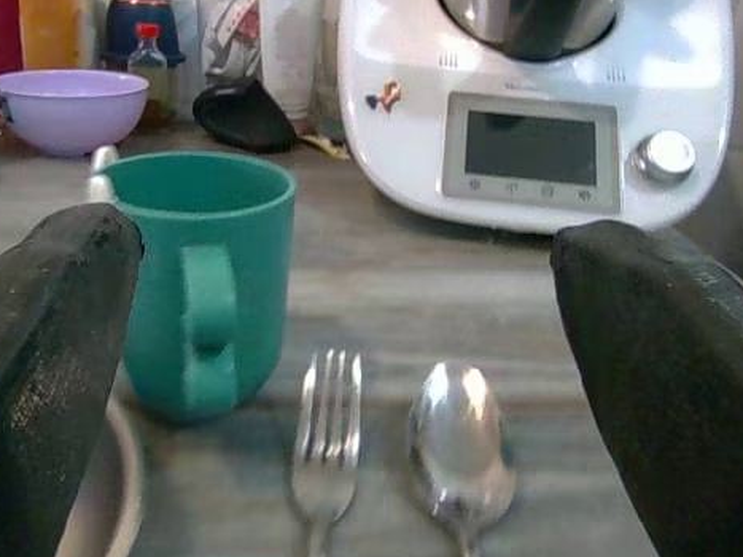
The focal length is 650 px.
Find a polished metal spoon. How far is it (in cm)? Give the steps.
Location: (462, 447)
Edges: (417, 488), (509, 468)
Size in the image = sqrt((509 - 417)^2 + (488 - 468)^2) = 94 px
True size ≈ 3.4 cm
Distance from the camera = focal length * true size / size in the image = 650 * 3.4 / 94 = 23.5 cm
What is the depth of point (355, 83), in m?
0.485
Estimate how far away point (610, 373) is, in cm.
8.3
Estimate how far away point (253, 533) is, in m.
0.205
